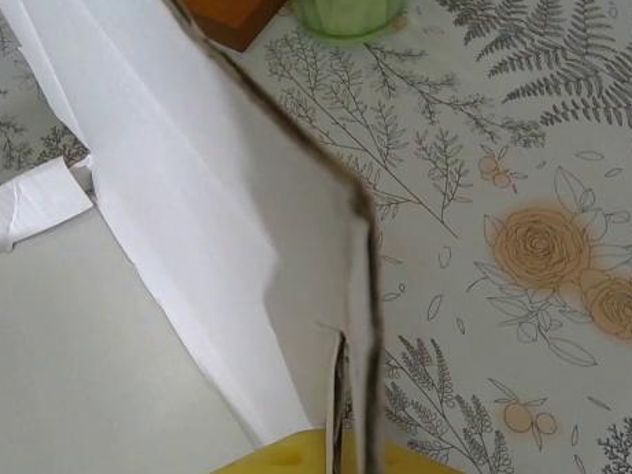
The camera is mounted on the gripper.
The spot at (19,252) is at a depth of 26.1 centimetres.
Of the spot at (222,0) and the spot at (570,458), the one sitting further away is the spot at (222,0).
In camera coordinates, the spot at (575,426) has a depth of 20.7 centimetres.
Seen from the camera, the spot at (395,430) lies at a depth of 21.2 centimetres.
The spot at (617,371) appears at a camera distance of 21.5 centimetres.
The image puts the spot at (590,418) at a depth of 20.8 centimetres.
